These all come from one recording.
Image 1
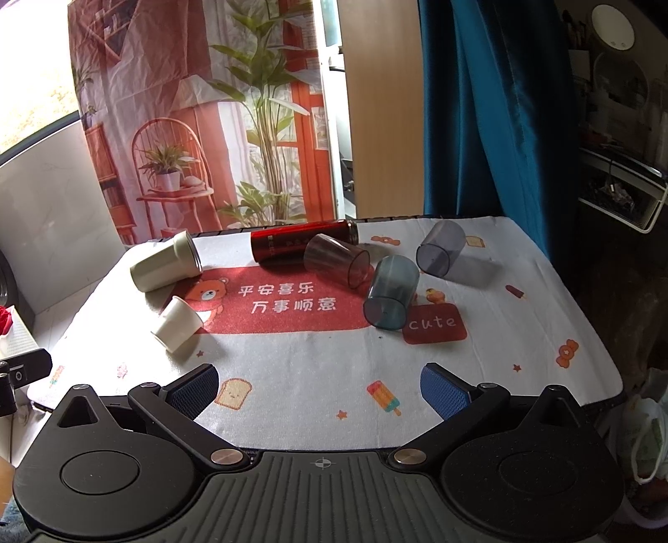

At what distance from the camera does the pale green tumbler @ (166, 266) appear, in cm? 53.2 centimetres.
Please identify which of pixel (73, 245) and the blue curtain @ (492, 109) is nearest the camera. The blue curtain @ (492, 109) sits closer.
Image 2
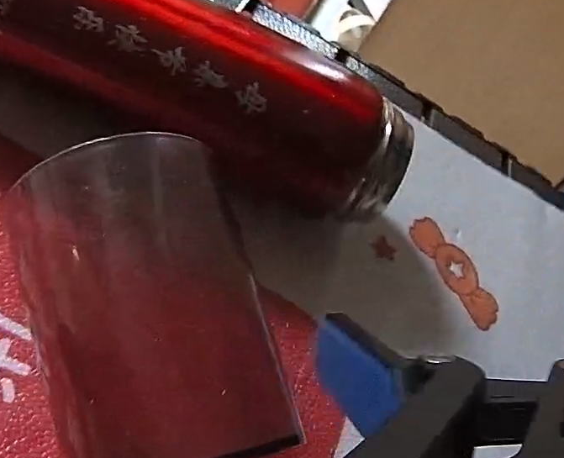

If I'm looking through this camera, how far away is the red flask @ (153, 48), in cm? Close to 20.5 centimetres.
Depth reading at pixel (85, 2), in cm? I'd say 19.9 centimetres.
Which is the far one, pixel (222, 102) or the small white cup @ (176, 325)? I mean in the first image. I think pixel (222, 102).
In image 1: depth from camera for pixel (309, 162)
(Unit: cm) Around 98.9 centimetres.
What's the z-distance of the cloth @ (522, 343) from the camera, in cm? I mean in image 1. The cloth @ (522, 343) sits about 36.8 centimetres away.
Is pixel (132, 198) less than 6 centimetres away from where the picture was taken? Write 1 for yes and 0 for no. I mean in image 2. 0
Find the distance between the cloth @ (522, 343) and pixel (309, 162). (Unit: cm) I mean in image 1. About 86.1 centimetres apart.
